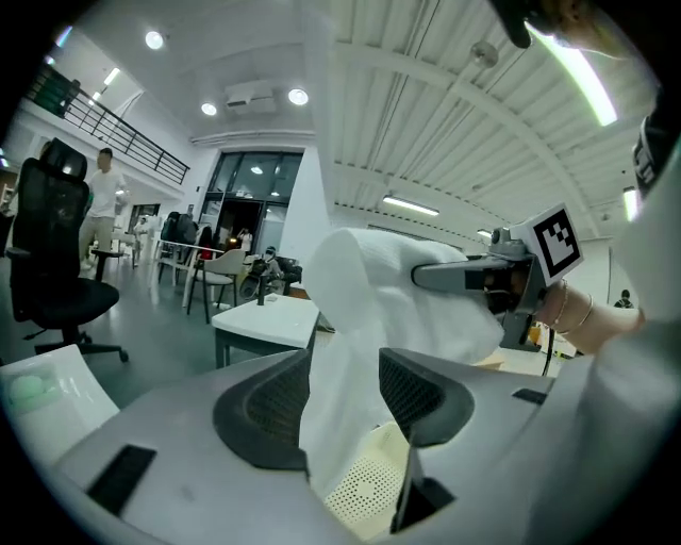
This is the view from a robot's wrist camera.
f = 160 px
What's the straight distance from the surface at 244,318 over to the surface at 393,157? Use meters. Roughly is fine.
My estimate is 2.79 m.
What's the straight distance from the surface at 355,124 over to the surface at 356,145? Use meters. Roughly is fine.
My estimate is 0.43 m.
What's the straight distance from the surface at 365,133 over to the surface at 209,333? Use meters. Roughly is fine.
My estimate is 2.93 m.
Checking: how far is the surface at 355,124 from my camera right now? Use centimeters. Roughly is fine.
The surface at 355,124 sits about 161 cm away.
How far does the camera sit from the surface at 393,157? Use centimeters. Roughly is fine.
214 cm from the camera.
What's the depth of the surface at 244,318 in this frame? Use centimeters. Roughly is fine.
That's 61 cm.
